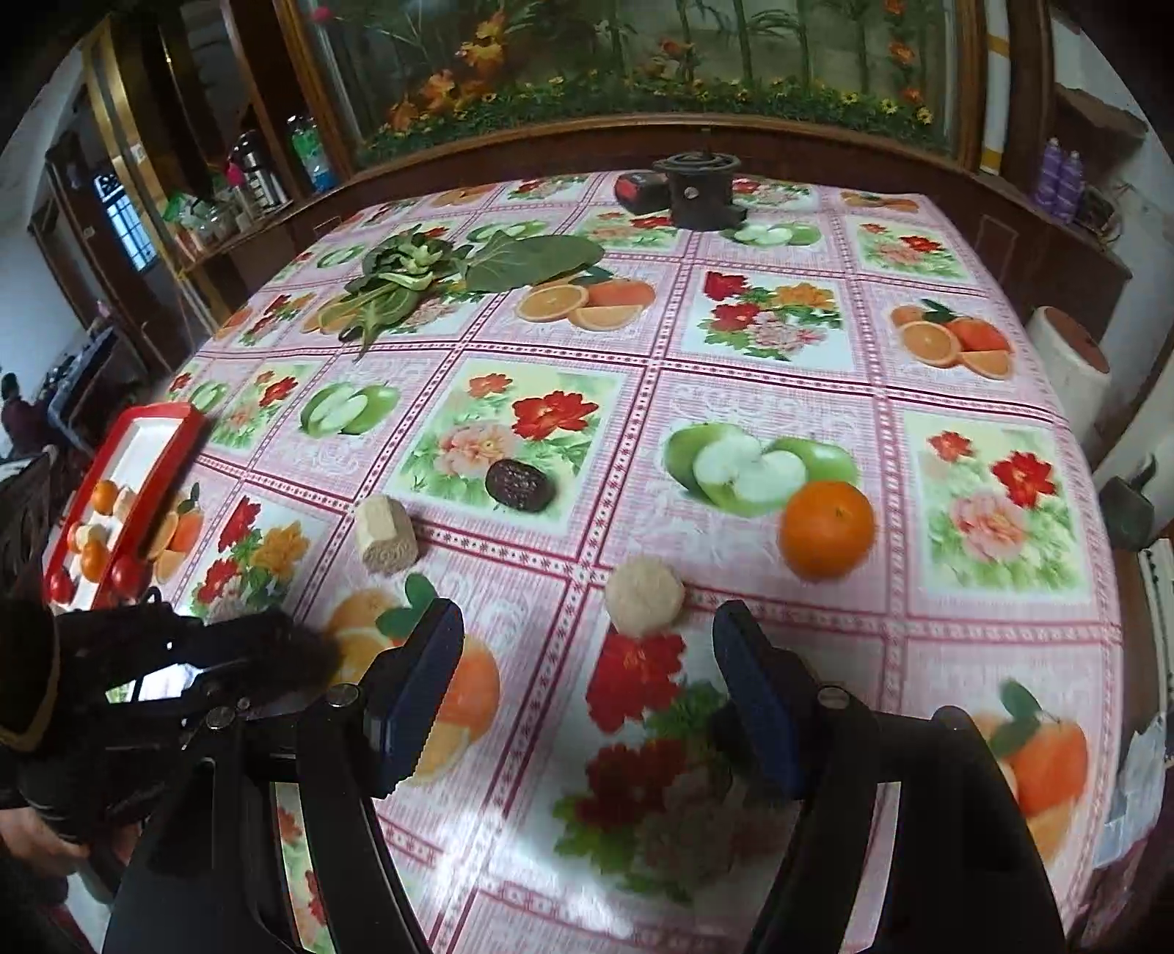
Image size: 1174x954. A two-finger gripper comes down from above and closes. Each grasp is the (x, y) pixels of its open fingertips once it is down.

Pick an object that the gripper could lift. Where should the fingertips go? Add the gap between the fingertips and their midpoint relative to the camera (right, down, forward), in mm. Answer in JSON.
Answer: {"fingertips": [[579, 619], [712, 604]], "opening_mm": 46, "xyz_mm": [22, 42, 150]}

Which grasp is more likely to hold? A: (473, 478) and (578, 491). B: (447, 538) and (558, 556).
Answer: A

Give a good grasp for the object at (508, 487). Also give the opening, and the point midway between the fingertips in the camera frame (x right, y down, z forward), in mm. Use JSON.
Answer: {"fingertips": [[496, 529], [542, 459]], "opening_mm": 38, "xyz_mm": [-27, 2, 190]}

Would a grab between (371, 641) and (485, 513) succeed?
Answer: No

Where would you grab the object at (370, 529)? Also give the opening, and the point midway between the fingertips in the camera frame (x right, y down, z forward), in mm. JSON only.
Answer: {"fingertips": [[354, 557], [441, 525]], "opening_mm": 45, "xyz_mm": [-81, 23, 183]}

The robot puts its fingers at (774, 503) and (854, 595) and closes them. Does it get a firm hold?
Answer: Yes

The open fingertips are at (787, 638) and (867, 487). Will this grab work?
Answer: Yes

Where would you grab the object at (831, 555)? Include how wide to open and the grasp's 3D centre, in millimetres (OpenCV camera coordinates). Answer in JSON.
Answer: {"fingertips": [[756, 506], [878, 586]], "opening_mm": 57, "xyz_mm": [87, 21, 150]}

